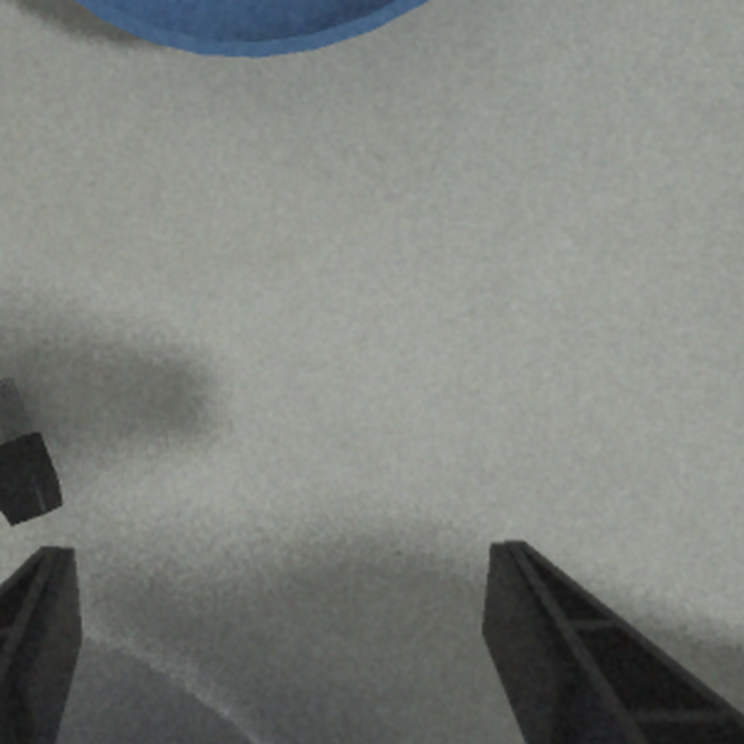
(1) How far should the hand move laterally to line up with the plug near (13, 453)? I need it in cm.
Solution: 6.3 cm to the left
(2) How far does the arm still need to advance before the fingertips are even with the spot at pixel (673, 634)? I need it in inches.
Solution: 2.0 in
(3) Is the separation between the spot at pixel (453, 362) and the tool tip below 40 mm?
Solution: no
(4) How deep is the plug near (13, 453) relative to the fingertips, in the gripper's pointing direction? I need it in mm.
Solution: 84 mm
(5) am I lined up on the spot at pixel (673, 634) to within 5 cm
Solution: no
